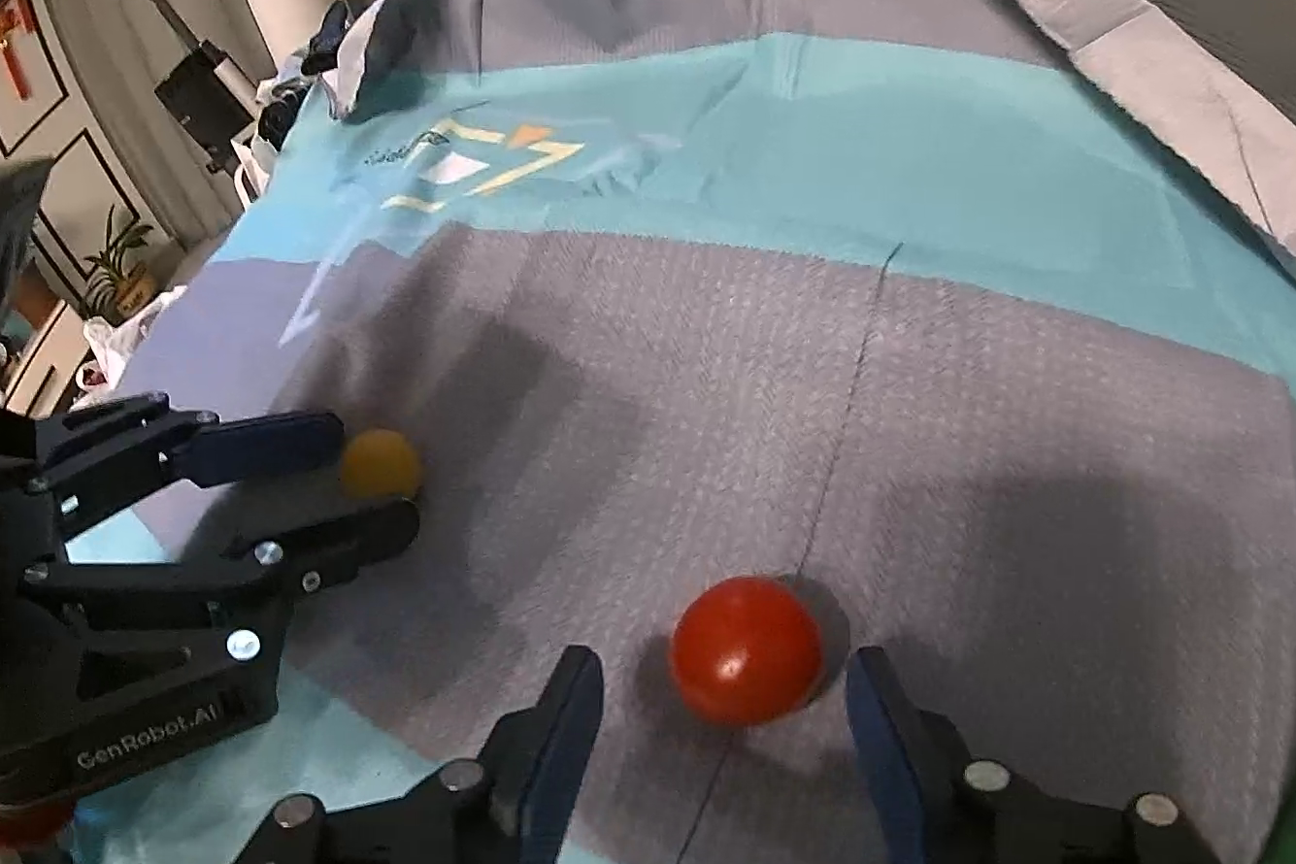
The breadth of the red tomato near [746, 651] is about 3.1 cm.
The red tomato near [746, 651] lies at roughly 11.2 cm from the camera.
